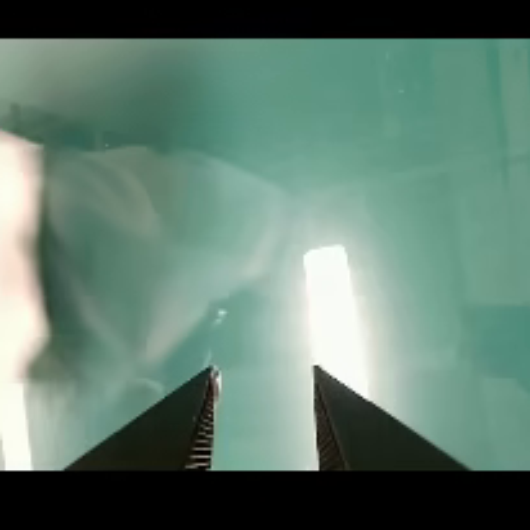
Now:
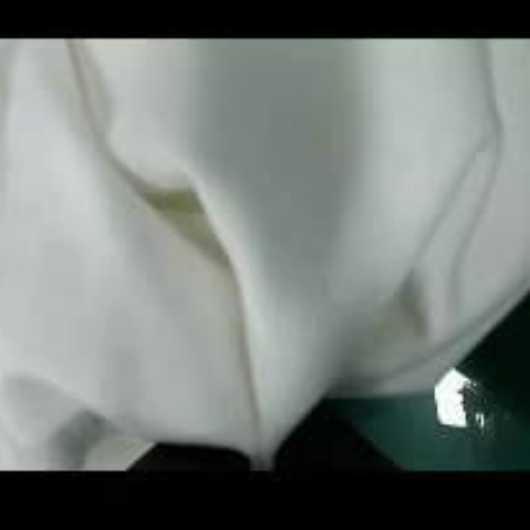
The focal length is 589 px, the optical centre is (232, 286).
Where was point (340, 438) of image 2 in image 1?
on the gripper
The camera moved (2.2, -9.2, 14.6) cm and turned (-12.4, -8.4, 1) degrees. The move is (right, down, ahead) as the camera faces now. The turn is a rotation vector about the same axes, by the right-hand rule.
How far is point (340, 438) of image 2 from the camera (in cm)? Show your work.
In image 1: it moves with the camera, so can't triangulate
Depth: about 14.0 cm
